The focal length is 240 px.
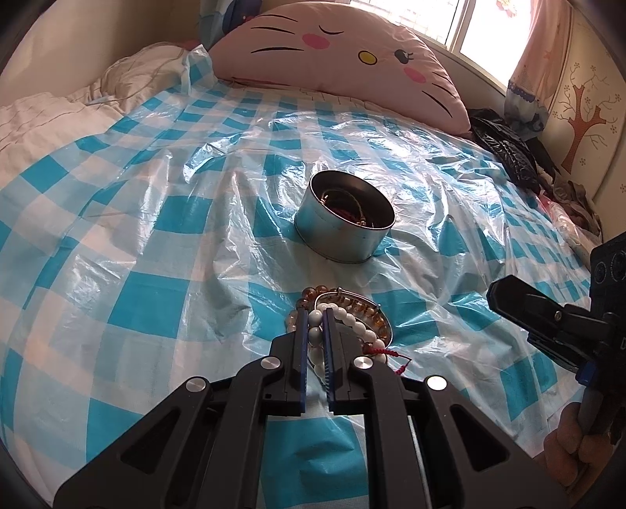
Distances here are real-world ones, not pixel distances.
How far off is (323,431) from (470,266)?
0.26 m

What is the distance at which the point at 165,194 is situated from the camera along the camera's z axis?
0.23m

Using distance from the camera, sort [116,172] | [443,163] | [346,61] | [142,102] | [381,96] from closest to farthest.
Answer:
[116,172] < [142,102] < [443,163] < [346,61] < [381,96]

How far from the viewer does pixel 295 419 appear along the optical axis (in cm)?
10.5

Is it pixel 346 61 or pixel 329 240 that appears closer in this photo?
pixel 329 240

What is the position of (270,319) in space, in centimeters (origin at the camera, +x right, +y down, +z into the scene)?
(-2.8, 4.5, 16.3)

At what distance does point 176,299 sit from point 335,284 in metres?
0.14

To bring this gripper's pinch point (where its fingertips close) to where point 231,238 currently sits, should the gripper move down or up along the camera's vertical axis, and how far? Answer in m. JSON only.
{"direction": "up", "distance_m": 0.050}

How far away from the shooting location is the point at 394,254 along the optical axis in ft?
0.87

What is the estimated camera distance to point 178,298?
16.2 centimetres

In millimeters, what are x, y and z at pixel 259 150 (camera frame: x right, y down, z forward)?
(-79, -162, 342)

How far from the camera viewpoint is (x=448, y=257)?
26.7cm

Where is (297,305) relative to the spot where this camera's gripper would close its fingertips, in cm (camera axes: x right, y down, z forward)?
(-1.0, 0.4, 5.0)

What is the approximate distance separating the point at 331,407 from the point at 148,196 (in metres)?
0.26

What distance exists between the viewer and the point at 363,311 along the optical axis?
191 mm

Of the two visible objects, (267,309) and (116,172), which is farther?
(116,172)

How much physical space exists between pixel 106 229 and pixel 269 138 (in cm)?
33.7

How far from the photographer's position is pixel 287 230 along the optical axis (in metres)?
0.24

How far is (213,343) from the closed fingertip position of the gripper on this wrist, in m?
0.07

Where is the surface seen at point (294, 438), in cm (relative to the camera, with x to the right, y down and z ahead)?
(-0.8, 9.4, 9.8)

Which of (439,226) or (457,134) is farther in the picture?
(457,134)

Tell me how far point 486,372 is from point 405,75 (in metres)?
0.95

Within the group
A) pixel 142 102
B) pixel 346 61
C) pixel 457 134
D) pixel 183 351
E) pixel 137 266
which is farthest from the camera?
pixel 457 134

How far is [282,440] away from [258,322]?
0.08m

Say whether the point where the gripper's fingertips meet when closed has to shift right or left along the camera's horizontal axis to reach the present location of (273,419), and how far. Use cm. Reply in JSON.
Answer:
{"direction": "left", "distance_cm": 1.9}

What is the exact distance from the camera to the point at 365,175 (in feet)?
1.20

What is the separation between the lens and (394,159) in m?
0.47
